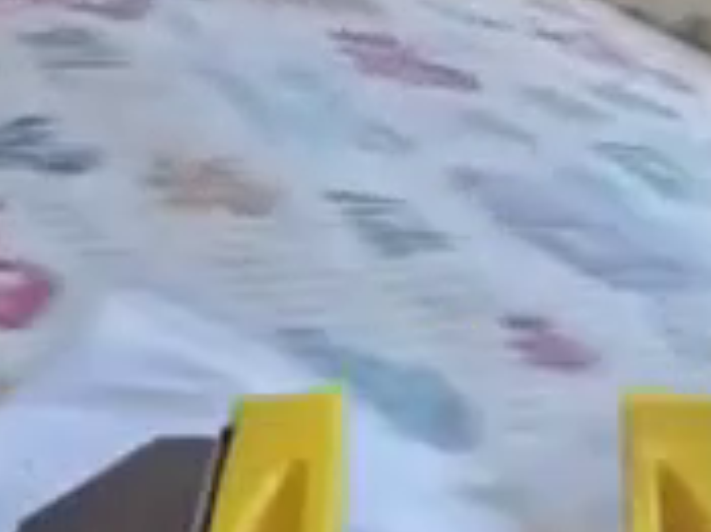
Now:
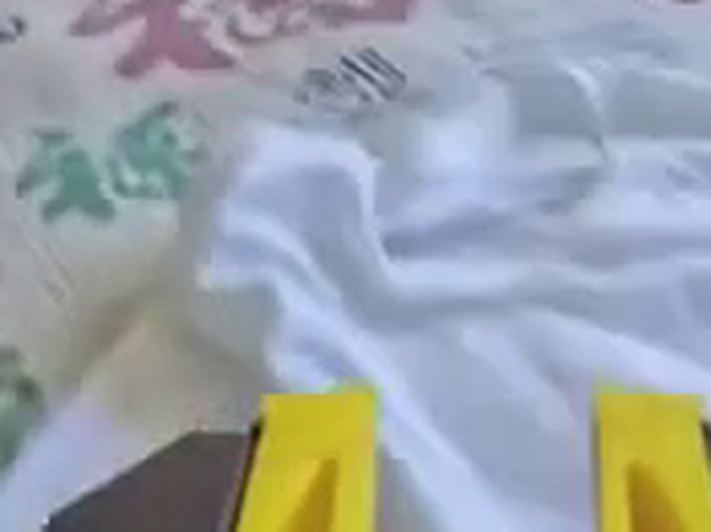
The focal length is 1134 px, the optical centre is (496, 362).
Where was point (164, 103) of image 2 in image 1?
out of view
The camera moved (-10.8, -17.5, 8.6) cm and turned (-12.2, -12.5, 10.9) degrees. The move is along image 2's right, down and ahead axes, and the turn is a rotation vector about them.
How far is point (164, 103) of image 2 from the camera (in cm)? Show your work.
Match in image 1: out of view, so can't triangulate
Depth by eye ≈ 66.4 cm
